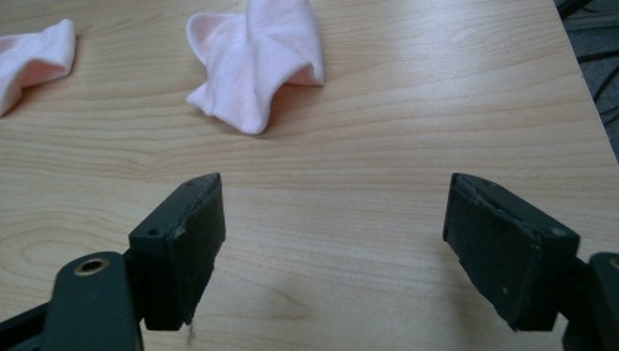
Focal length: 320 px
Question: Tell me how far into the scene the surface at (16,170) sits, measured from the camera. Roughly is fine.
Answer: Looks like 20 cm.

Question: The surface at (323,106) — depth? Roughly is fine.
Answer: I'd say 17 cm.

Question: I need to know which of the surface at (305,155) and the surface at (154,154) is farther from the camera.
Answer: The surface at (154,154).

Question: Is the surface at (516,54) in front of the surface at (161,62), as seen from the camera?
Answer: yes

